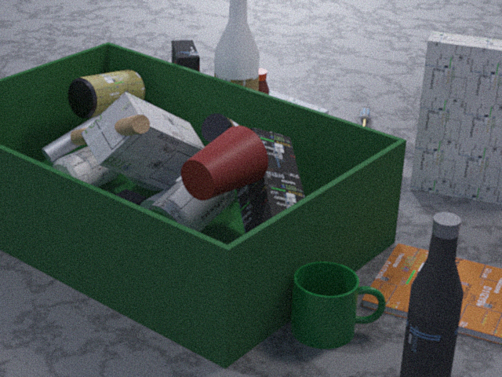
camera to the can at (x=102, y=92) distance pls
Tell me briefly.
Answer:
Looks like 1.60 m.
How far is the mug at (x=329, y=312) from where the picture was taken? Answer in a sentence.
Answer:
That's 1.24 m.
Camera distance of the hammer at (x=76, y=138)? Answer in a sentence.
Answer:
That's 1.55 m.
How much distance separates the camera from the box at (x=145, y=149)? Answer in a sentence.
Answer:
It's 1.39 m away.
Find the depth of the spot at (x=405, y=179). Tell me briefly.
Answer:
Somewhere near 1.69 m.
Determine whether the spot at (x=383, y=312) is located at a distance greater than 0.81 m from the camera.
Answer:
Yes
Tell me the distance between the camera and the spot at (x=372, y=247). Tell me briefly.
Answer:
1.45 m, roughly.
